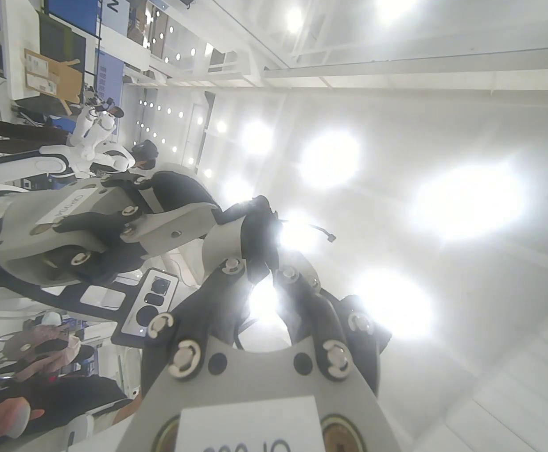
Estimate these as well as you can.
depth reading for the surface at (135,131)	6.05 meters
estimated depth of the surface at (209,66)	5.49 meters
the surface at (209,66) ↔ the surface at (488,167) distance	6.69 meters
